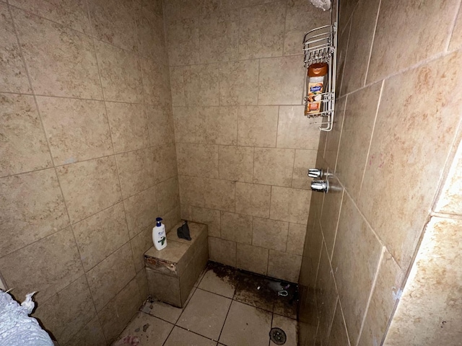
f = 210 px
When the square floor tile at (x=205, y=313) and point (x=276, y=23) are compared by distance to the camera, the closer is point (x=276, y=23).
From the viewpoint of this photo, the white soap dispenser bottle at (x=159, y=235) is 4 feet away.
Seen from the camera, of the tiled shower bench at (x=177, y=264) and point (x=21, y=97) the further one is the tiled shower bench at (x=177, y=264).
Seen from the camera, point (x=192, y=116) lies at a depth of 5 feet.
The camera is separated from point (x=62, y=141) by 3 feet.
